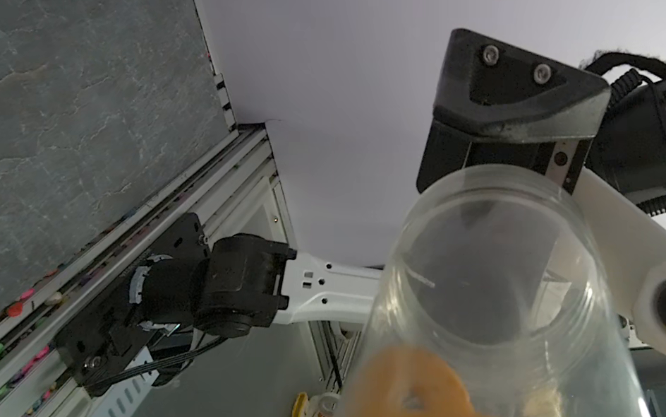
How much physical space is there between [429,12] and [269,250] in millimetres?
372

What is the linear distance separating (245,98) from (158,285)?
1.105 feet

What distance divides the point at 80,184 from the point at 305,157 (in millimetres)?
358

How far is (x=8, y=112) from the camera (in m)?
0.437

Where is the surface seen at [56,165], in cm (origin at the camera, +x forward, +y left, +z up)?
(47.3, 21.3, 3.5)

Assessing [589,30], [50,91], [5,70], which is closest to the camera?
[5,70]

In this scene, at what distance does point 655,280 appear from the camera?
14.4cm

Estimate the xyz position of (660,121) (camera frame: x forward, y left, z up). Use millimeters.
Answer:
(187, -150, 38)

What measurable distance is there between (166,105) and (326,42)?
0.226 m

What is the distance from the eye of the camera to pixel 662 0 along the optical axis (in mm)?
532

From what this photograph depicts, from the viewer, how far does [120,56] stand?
0.536 meters

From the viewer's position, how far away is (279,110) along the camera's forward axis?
771mm

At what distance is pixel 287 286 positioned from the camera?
488mm

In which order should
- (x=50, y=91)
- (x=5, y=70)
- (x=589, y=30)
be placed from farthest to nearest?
(x=589, y=30)
(x=50, y=91)
(x=5, y=70)

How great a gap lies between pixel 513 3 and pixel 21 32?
0.510 metres

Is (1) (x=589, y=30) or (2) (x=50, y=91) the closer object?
(2) (x=50, y=91)

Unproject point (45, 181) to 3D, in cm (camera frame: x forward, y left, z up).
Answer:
(46.5, 21.7, 2.2)

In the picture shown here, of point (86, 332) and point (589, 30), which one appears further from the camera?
point (589, 30)

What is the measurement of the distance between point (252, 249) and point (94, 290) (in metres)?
0.133

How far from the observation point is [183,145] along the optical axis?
62.3cm

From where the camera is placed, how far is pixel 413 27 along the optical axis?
0.654m

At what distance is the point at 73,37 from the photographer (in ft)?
1.598
